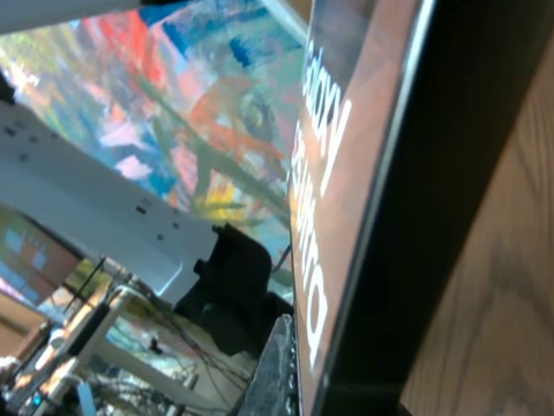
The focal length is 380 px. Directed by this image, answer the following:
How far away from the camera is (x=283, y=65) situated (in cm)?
82.3

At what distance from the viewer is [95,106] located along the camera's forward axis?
112.6 centimetres

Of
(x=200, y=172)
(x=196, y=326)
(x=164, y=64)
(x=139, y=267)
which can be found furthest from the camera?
(x=200, y=172)

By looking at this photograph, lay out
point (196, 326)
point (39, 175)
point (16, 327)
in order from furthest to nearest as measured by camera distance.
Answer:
point (16, 327), point (196, 326), point (39, 175)

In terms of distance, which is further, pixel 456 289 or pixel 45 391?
pixel 45 391

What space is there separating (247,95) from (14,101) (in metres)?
0.66

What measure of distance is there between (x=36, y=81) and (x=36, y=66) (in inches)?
2.37

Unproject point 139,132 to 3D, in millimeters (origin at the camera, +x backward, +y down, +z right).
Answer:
(-1135, -225, -407)

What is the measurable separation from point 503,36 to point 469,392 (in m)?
0.29

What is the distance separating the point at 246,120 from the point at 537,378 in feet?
2.78

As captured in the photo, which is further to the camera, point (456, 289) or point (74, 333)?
point (74, 333)

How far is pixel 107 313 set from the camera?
1395 mm

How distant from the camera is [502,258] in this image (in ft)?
0.98

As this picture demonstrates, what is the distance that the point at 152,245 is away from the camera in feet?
0.98

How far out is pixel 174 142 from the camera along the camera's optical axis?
111.3cm

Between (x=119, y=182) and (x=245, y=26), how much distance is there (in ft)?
2.00

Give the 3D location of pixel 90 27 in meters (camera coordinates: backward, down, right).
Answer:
(-0.938, -0.443, -0.455)

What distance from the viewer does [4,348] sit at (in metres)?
3.37

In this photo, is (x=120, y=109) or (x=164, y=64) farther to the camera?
(x=120, y=109)

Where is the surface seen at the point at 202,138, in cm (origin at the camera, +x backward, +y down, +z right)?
(-106.3, -19.6, -20.6)

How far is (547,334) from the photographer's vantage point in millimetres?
235

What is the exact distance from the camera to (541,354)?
0.755 feet
